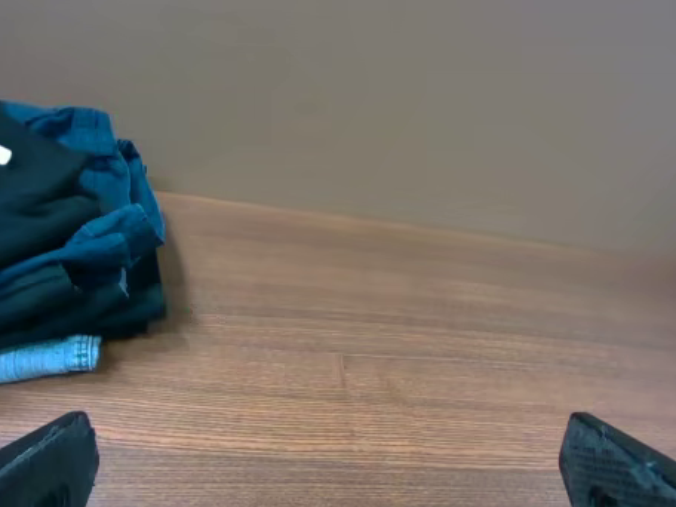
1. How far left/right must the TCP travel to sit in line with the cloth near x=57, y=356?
left 17.9 centimetres
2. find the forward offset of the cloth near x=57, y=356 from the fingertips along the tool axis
18.1 centimetres
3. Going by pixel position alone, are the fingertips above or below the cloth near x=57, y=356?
below
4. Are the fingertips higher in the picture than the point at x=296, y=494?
yes
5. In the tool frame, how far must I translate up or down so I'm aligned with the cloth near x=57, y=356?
down 11.6 centimetres
